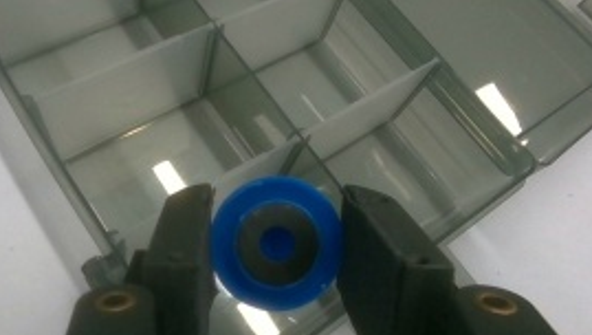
Find the distance between pixel (480, 188) and the camera. Give it in centimetres. Return JSON. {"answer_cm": 20.4}
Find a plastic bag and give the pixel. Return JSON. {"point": null}
If you measured from the camera, would pixel (408, 38) or the dark hub be closer? Return JSON. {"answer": "dark hub"}
